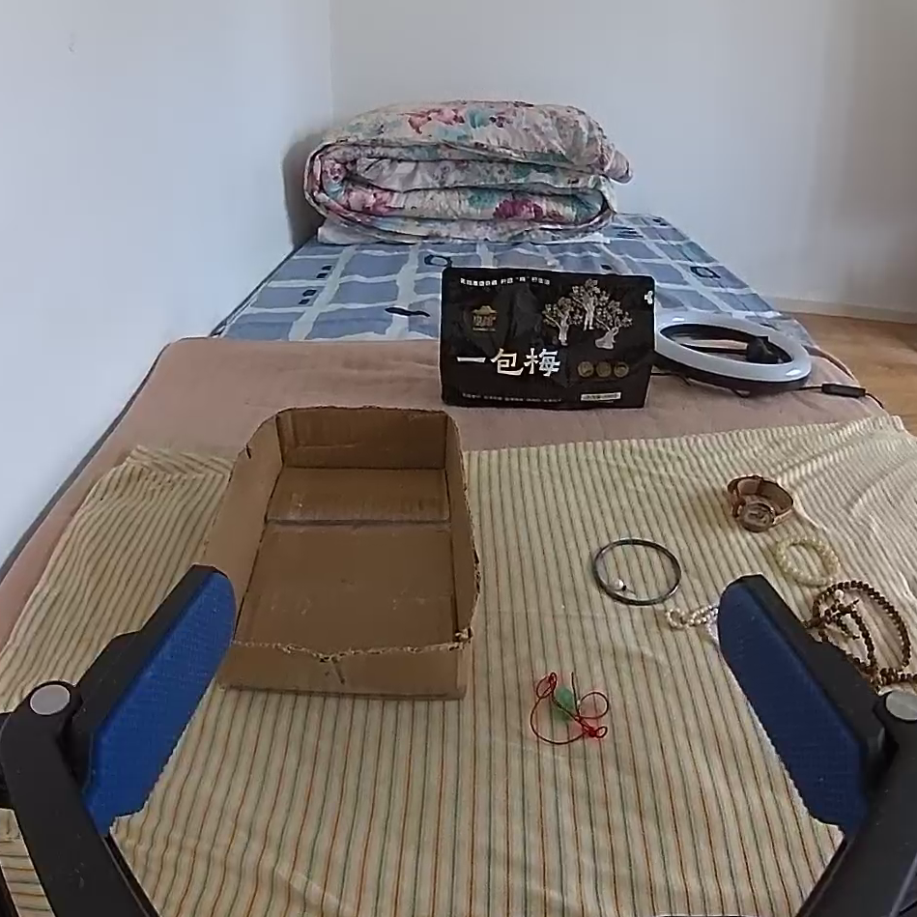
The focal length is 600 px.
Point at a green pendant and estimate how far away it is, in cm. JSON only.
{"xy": [566, 704], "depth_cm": 33.9}
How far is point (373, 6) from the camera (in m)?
1.47
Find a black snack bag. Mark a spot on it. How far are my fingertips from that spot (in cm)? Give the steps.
Where the fingertips would meet: at (468, 563), depth ≈ 13.1 cm
Black snack bag: at (547, 342), depth ≈ 64.5 cm
Ahead = object depth - fingertip depth = 64.5 - 13.1 = 51.4 cm
Right of the fingertips ≈ 8.5 cm
Down from the fingertips ≈ -10.6 cm
Distance = sqrt(ahead^2 + right^2 + down^2) = sqrt(51.4^2 + 8.5^2 + (-10.6)^2) = 53.2 cm
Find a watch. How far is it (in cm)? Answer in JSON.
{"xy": [759, 501], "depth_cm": 47.4}
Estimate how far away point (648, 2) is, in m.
1.46
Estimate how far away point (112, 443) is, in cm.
57.4
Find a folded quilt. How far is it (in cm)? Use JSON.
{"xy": [463, 161], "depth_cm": 127.5}
